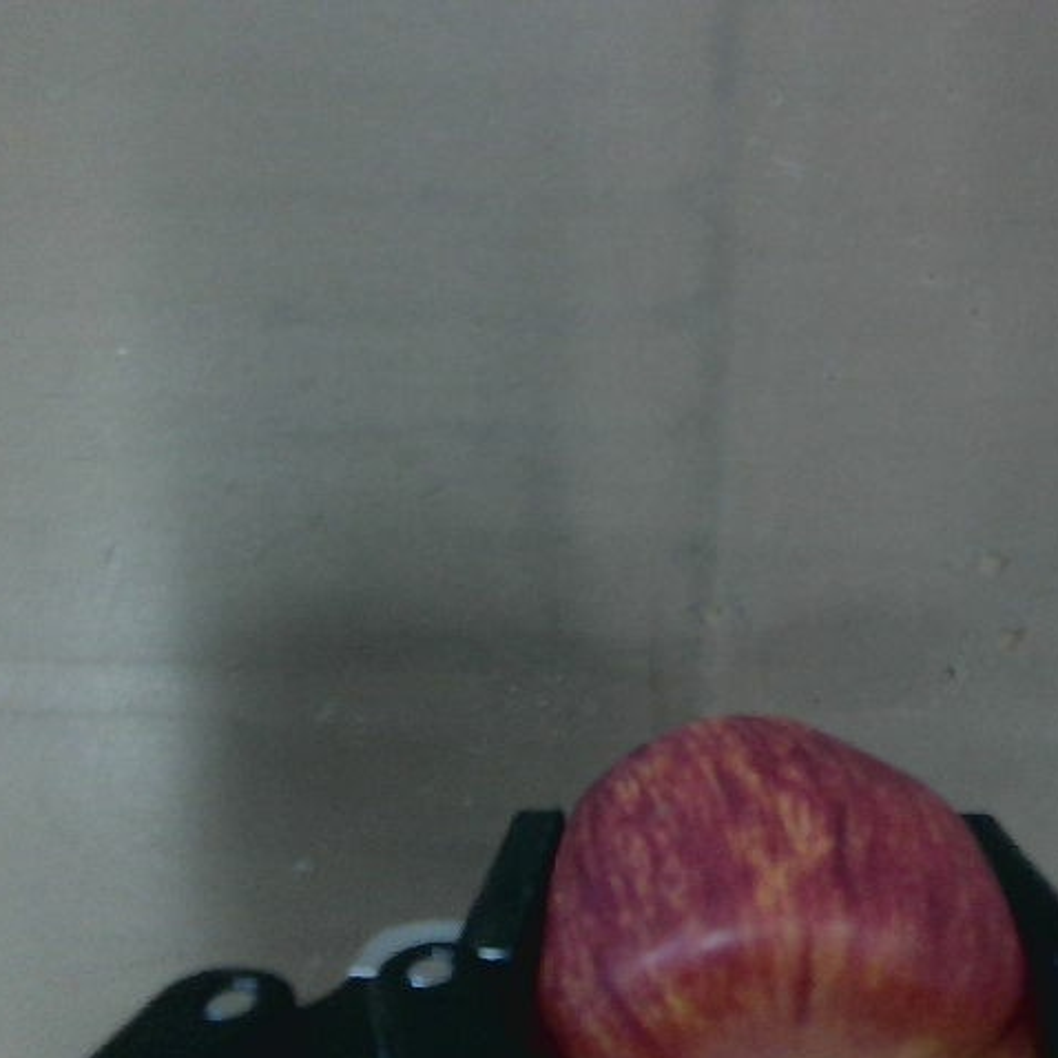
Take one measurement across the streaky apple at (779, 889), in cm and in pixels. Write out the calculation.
True span ≈ 5.1 cm
Edges: (550, 889), (999, 889)
Apparent span = 999 − 550 = 449 px
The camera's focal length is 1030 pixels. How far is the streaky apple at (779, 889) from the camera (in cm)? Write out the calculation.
Distance from the camera = focal length × true span ÷ apparent span = 1030 × 5.1 ÷ 449 = 11.7 cm
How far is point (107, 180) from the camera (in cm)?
18.3
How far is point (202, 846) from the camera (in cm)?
20.3
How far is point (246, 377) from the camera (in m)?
0.188
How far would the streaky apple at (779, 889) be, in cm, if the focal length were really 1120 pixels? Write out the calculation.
Distance from the camera = focal length × true span ÷ apparent span = 1120 × 5.1 ÷ 449 = 12.7 cm
